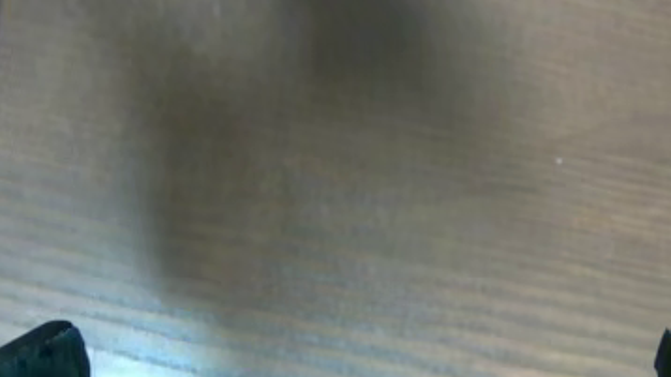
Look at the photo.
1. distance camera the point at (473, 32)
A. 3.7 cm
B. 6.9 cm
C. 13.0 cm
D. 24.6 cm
D. 24.6 cm
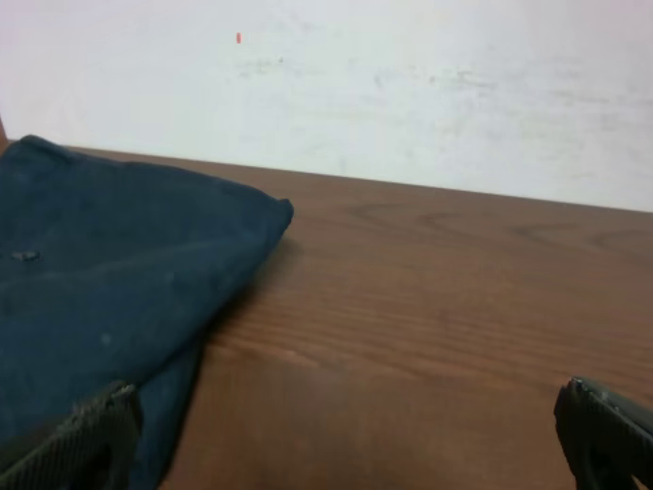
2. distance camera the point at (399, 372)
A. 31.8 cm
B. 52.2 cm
A. 31.8 cm
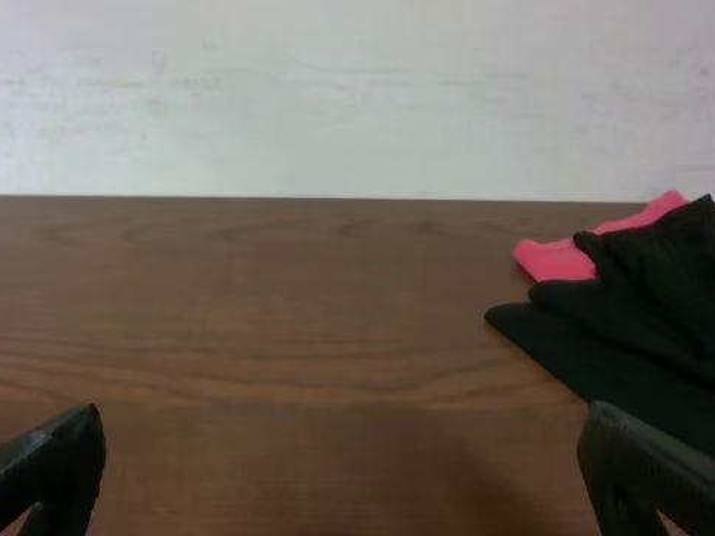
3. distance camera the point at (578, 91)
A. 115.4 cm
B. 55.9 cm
B. 55.9 cm
